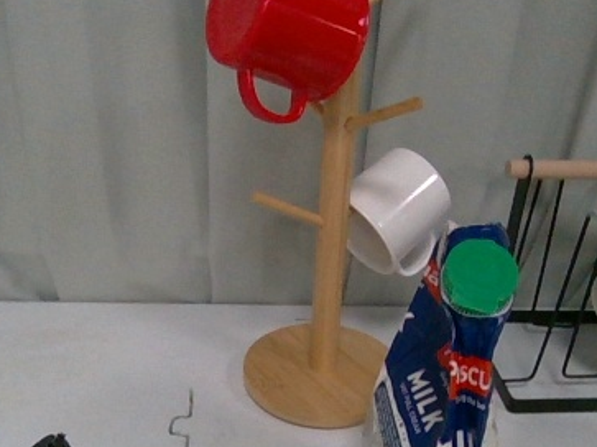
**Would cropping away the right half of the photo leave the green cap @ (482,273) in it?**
No

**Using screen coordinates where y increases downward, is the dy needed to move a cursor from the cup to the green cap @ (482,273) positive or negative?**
Positive

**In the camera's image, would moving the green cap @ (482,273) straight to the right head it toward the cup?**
No

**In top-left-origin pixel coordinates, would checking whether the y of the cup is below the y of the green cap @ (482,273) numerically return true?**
Yes

